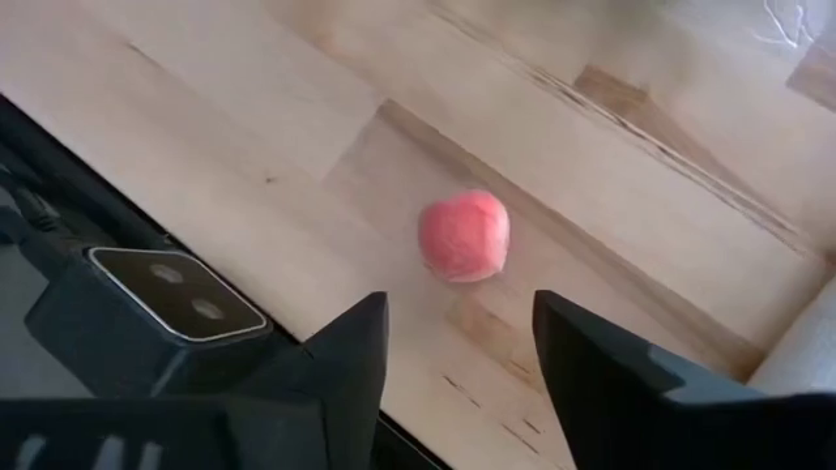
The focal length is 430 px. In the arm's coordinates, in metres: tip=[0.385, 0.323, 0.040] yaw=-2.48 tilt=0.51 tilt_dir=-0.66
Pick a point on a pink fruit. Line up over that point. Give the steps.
Pink fruit: pixel (463, 235)
Where the gripper would land: (472, 304)
Offset right in the image ≈ -0.003 m
Offset up in the image ≈ 0.021 m
Image right, in the arm's axes = (cos(yaw), sin(yaw)) = (cos(-2.48), sin(-2.48)) = (-0.789, -0.614)
Image up, in the arm's axes = (-sin(yaw), cos(yaw)) = (0.614, -0.789)
Move = offset right × image right + offset up × image up = -0.003 × (-0.789, -0.614) + 0.021 × (0.614, -0.789) = (0.015, -0.015) m
Goal = tip + move = (0.385, 0.323) + (0.015, -0.015) = (0.400, 0.308) m
Distance to move = √(0.015² + (-0.015)²) = 0.021 m
Lined up to begin with (within 0.02 m)? 0.021 ≥ 0.02, so no
